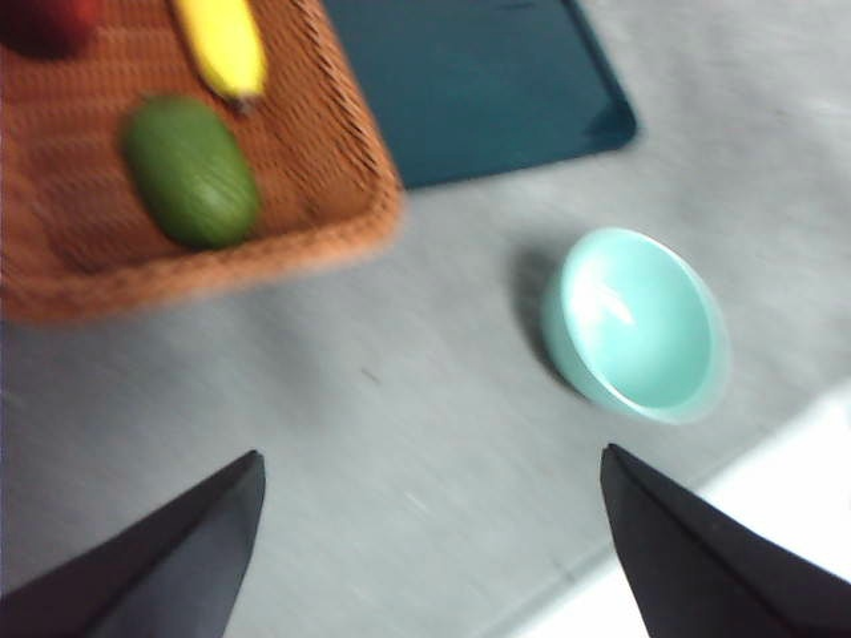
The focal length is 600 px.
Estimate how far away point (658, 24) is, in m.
0.585
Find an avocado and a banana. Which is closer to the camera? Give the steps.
Avocado: at (193, 170), depth ~ 27.7 cm
Banana: at (224, 44), depth ~ 32.7 cm
Comparison: 27.7 < 32.7
Answer: avocado
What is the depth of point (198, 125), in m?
0.286
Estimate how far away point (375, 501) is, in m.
0.331
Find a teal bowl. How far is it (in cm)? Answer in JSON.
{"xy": [636, 323], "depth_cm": 43.8}
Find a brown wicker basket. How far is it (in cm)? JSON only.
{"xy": [359, 160], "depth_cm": 32.8}
